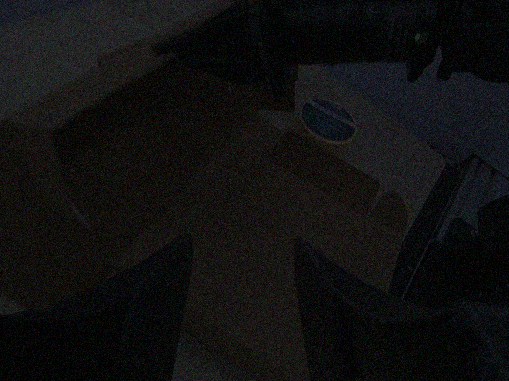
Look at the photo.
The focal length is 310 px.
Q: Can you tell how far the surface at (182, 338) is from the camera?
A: 0.317 metres.
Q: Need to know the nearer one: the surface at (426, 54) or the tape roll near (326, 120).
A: The surface at (426, 54).
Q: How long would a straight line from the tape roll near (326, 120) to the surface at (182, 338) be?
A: 0.378 metres.
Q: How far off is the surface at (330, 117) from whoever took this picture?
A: 0.513 metres.
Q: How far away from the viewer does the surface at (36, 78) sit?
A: 0.452 metres.
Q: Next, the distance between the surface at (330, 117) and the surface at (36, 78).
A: 0.453 metres.
